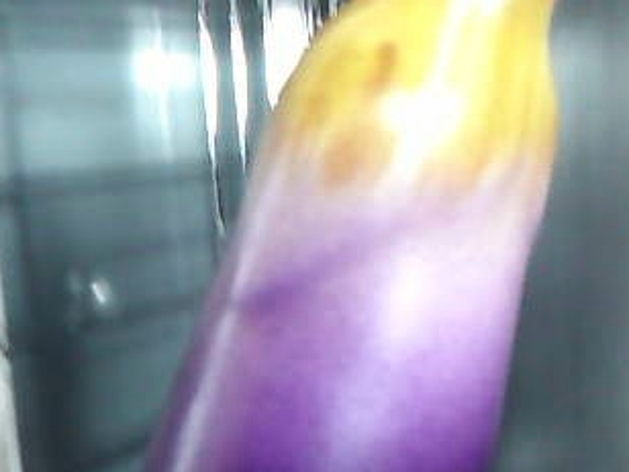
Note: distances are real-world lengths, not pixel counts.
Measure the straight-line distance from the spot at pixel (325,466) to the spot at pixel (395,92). It comes to 1.5 inches.
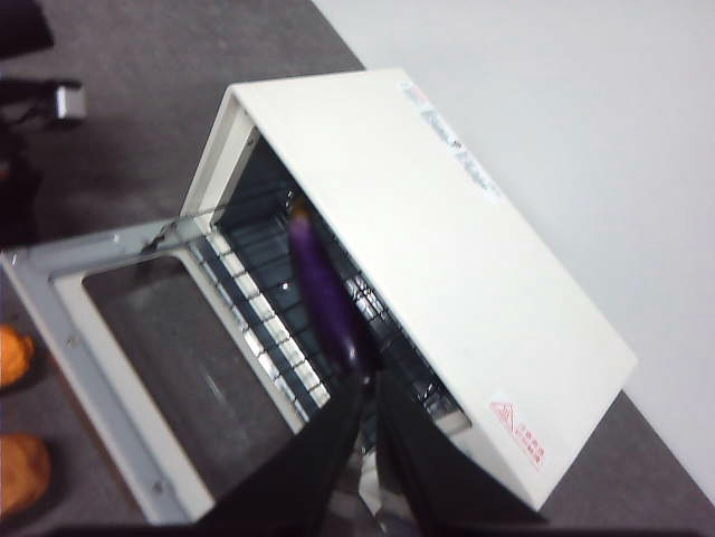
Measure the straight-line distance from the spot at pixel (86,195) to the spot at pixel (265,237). It comes to 6.8 inches.
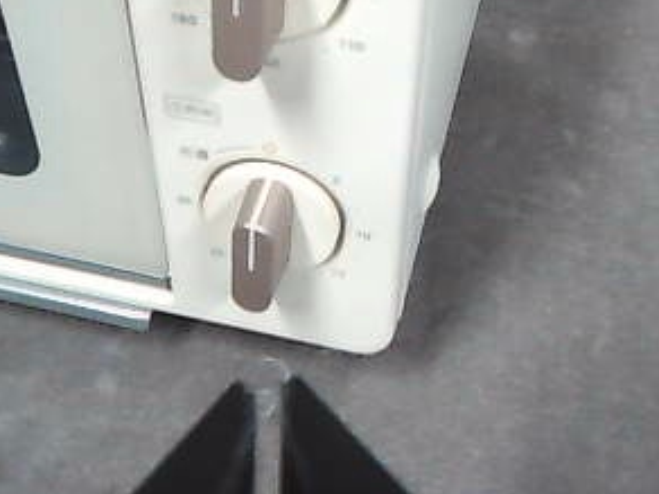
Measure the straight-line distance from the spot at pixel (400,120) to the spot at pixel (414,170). It comes to 0.8 inches.
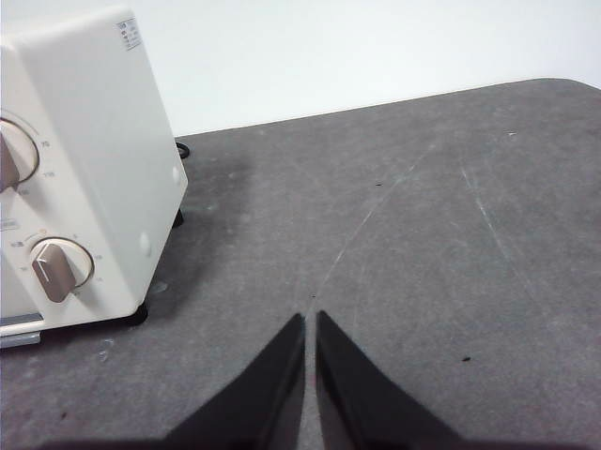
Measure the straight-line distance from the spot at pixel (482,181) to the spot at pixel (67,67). It comes to 14.7 inches.
